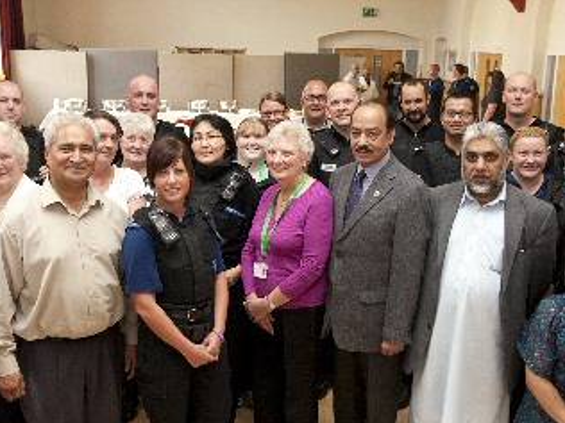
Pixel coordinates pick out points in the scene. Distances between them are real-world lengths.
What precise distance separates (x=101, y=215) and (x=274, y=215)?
0.72m

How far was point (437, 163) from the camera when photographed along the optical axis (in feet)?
12.4

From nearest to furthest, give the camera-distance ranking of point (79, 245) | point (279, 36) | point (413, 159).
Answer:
point (79, 245)
point (413, 159)
point (279, 36)

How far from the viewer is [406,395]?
11.9 feet

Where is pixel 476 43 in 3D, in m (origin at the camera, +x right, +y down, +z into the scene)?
(3.82, -3.29, 13.95)

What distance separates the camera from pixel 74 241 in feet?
7.96

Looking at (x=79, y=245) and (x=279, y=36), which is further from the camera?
(x=279, y=36)

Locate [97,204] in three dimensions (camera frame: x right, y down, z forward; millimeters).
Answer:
(-675, -23, 2533)

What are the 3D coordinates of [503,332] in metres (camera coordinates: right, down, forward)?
(0.85, 0.47, 2.65)

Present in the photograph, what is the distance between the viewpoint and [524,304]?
2.63m

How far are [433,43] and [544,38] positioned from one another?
17.1 feet

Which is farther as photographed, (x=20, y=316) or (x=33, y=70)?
(x=33, y=70)

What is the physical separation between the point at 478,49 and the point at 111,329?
12566 millimetres

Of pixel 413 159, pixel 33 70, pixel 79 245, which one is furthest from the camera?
pixel 33 70

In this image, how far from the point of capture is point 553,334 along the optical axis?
246 cm

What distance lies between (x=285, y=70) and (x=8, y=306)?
30.6 ft

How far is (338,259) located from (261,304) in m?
0.37

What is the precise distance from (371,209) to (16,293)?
1.35m

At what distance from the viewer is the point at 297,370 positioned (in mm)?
2978

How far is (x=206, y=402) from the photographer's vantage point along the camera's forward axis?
2742 millimetres

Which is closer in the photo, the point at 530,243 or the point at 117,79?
the point at 530,243

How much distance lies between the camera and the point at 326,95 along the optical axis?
14.8 feet

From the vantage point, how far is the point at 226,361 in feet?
9.12
